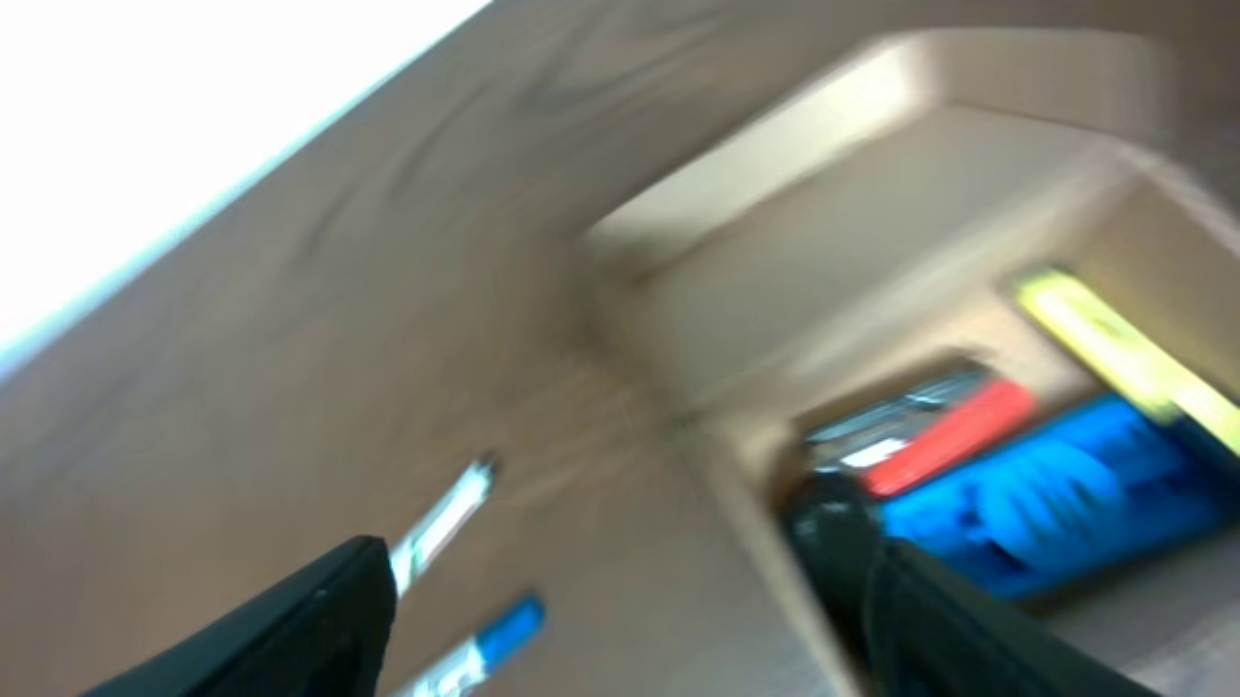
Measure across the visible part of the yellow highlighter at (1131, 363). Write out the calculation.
Physical size ≈ 2.5 cm
Edge pixels: (1112, 388), (1150, 339)
Apparent size = √((1150 − 1112)² + (388 − 339)²) = 62 px
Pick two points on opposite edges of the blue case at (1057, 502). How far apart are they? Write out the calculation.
Physical size ≈ 5.8 cm
Edge pixels: (1032, 433), (1083, 573)
Apparent size = √((1083 − 1032)² + (573 − 433)²) = 149 px
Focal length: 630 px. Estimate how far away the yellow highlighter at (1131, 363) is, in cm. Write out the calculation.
Distance from the camera = focal length × physical size / apparent size = 630 × 2.5 / 62 = 25.4 cm
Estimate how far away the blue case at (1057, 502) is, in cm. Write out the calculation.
Distance from the camera = focal length × physical size / apparent size = 630 × 5.8 / 149 = 24.5 cm
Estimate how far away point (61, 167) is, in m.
0.445
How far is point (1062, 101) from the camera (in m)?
0.329
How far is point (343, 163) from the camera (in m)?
0.466
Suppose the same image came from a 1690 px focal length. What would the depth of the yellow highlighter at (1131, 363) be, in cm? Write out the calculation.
Distance from the camera = focal length × physical size / apparent size = 1690 × 2.5 / 62 = 68.1 cm
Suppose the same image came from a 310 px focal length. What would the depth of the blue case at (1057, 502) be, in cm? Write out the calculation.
Distance from the camera = focal length × physical size / apparent size = 310 × 5.8 / 149 = 12.1 cm
